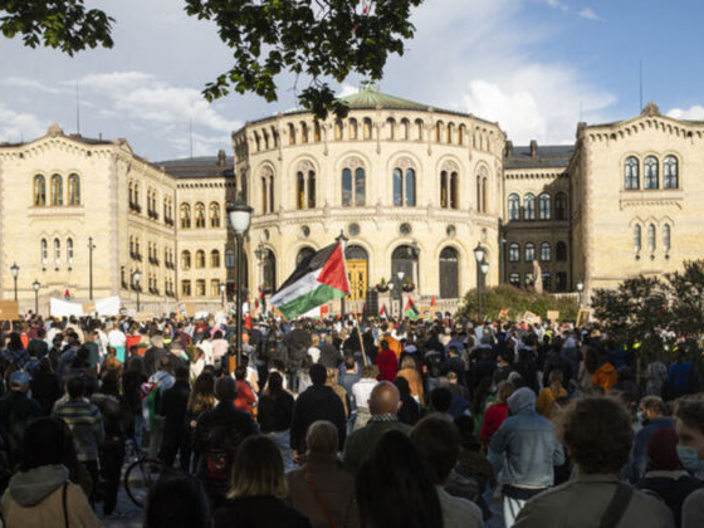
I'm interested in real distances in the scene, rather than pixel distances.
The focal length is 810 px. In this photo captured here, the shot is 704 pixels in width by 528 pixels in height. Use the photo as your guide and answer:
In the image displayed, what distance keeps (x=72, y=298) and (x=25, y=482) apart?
184 feet

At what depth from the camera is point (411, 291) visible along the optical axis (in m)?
53.3

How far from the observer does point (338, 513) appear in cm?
501

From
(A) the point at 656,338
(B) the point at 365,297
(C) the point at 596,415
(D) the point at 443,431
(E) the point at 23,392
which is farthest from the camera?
(B) the point at 365,297

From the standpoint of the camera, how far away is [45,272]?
5925cm

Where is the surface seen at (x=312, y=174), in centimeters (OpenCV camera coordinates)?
(-296, -673, 6064)

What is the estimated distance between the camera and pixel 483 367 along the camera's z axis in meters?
14.0

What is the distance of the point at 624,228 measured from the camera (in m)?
56.6

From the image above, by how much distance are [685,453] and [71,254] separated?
58461 millimetres

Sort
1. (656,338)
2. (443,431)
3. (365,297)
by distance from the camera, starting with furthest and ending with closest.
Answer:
(365,297)
(656,338)
(443,431)

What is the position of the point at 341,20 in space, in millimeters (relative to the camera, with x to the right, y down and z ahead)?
(-125, -2875, 9560)

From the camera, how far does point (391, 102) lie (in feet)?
211

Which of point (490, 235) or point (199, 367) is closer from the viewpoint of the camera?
point (199, 367)

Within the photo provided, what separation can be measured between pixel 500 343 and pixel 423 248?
42982 millimetres

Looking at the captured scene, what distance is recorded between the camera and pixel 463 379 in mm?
13977

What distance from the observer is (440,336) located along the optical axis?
70.4 feet

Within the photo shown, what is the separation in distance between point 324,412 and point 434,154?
52.6 m

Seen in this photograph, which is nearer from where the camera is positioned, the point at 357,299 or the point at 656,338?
the point at 656,338

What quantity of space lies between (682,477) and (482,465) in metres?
1.57

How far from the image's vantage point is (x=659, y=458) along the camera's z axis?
17.2ft

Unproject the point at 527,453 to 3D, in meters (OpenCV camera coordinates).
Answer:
(1.52, 1.64, 7.00)

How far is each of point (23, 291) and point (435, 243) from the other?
30331 millimetres

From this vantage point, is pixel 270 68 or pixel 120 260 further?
pixel 120 260
